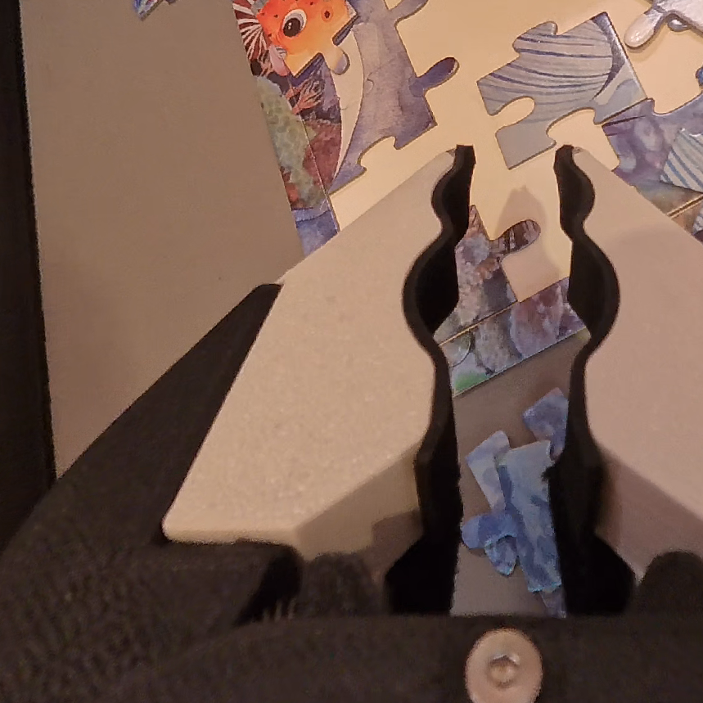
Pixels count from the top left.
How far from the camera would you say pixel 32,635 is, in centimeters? 6.9 centimeters.
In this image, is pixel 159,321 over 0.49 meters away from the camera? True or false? False.
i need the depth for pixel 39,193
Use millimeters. 330 millimeters.
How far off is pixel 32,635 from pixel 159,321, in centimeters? 21.3 centimeters.
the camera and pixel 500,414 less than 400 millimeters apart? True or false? True.
